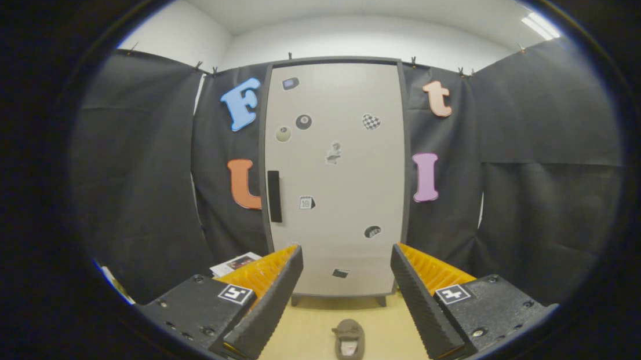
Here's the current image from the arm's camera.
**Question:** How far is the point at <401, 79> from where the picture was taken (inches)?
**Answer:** Depth: 16.1 inches.

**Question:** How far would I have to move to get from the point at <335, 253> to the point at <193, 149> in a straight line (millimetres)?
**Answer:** Estimated: 1078 millimetres.

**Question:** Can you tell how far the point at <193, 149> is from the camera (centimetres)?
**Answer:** It's about 97.0 centimetres away.

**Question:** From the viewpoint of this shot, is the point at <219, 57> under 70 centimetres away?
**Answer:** no

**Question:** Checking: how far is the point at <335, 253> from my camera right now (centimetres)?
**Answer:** 49.6 centimetres or so.

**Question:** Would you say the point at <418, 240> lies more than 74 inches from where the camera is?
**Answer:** no

